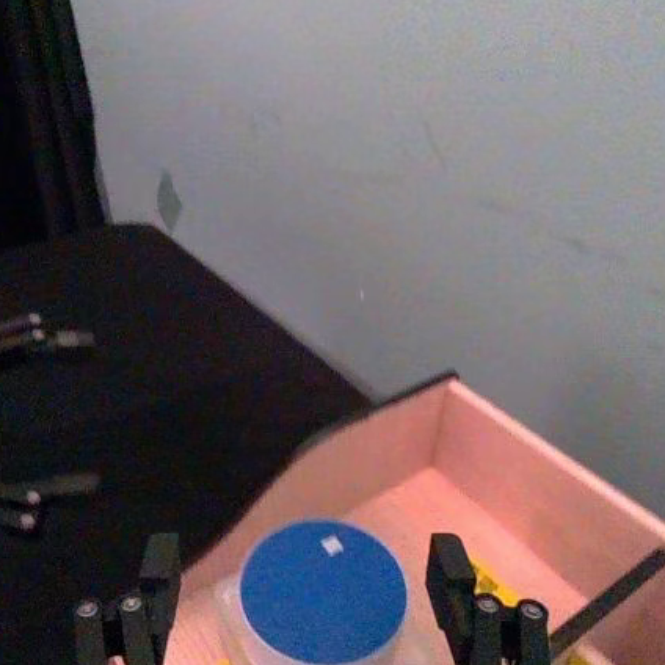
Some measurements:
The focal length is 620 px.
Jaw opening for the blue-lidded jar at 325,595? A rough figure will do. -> 5 cm.
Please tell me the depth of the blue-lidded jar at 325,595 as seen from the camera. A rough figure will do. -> 19 cm.
